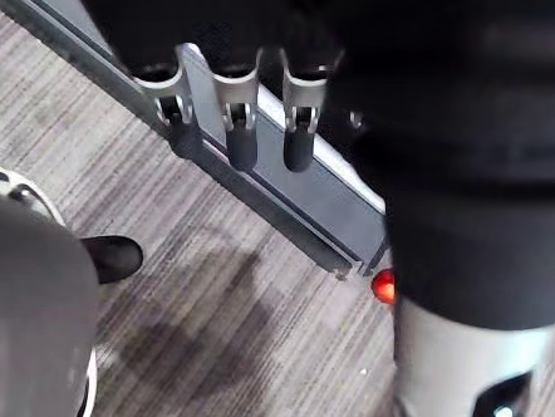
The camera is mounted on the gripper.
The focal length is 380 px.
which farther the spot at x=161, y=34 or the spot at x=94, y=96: spot at x=94, y=96
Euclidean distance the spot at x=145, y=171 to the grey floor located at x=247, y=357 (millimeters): 312
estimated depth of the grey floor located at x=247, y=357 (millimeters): 548
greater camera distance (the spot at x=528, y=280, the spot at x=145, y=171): spot at x=145, y=171
